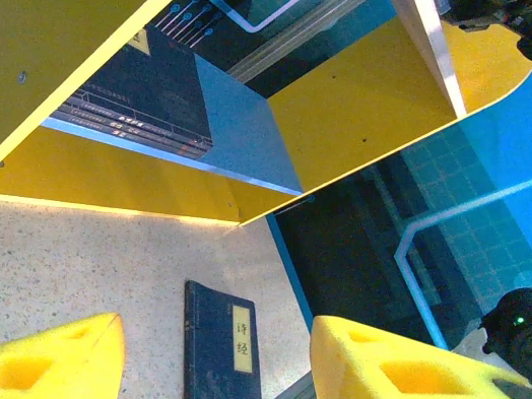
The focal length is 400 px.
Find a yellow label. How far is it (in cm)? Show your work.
Position in the image: (242, 313)
Opposite edges: (240, 306), (243, 371)
Apparent span = sqrt((243 - 240)^2 + (371 - 306)^2) = 65 px
Physical span ≈ 9.4 cm
Depth = focal length * physical span / apparent span = 400 * 9.4 / 65 = 57.8 cm
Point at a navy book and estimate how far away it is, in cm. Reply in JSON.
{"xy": [221, 345], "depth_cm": 54.4}
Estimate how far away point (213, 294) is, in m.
0.580
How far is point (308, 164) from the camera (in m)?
0.692
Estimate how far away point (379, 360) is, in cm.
6.8
